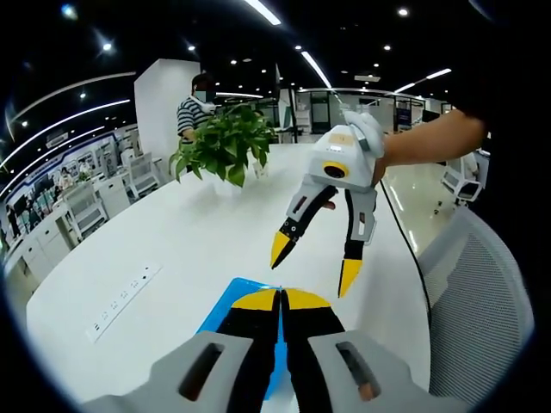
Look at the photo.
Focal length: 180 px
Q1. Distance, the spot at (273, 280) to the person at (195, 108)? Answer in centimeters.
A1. My estimate is 146.5 cm.

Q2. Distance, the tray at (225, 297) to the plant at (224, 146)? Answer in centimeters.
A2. My estimate is 43.0 cm.

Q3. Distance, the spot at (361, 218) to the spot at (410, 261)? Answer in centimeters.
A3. My estimate is 24.8 cm.

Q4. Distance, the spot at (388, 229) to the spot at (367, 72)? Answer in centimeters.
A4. My estimate is 564.0 cm.

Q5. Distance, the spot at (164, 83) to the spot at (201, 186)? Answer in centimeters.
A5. My estimate is 285.6 cm.

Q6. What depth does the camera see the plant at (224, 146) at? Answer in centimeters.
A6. Somewhere near 51.6 cm.

